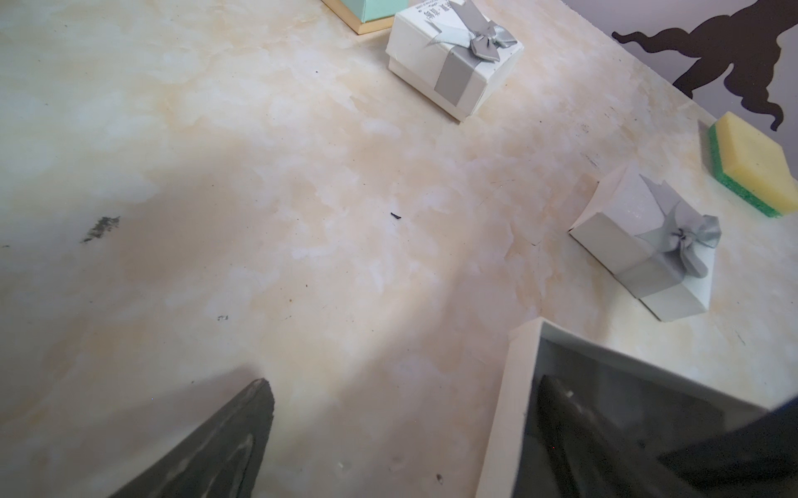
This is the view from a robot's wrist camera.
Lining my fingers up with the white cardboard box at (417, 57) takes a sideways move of one centimetre right.
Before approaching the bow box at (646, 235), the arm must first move fifteen centimetres right and one centimetre up.
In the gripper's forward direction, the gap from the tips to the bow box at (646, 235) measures nine centimetres.
